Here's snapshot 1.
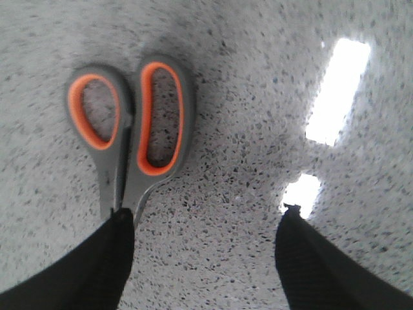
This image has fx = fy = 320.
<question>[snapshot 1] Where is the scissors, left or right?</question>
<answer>left</answer>
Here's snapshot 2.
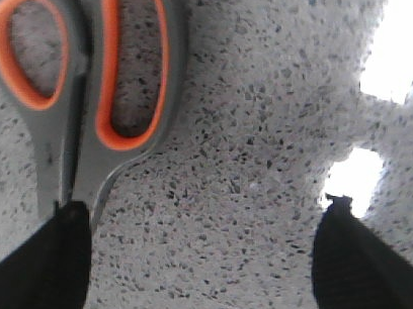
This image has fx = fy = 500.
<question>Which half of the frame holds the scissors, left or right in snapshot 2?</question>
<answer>left</answer>
